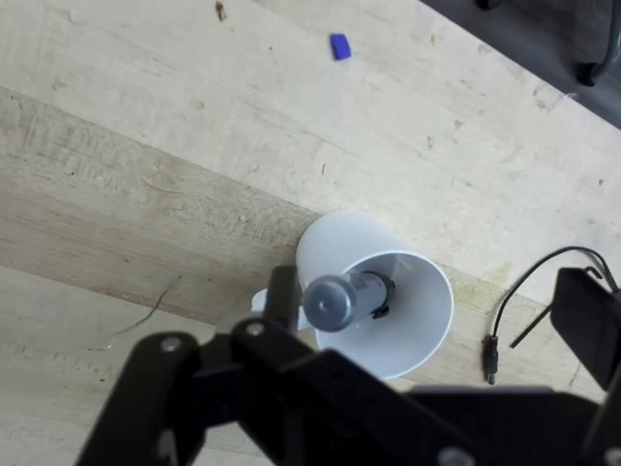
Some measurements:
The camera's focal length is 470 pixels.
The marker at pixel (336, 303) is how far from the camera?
I'd estimate 16.6 centimeters.
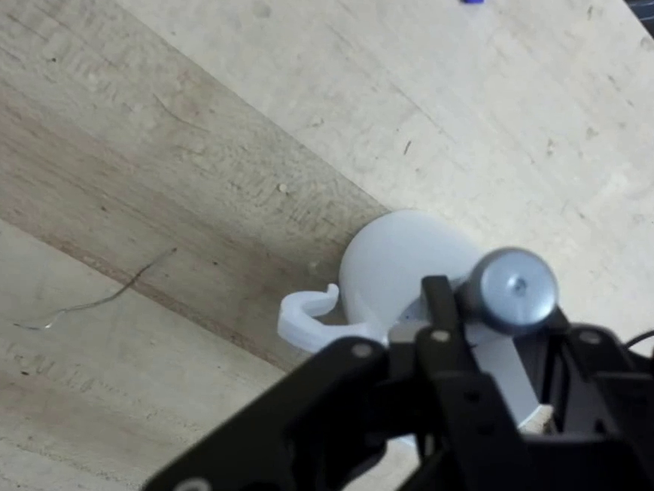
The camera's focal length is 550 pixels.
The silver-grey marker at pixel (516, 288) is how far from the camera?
I'd estimate 13.7 centimeters.
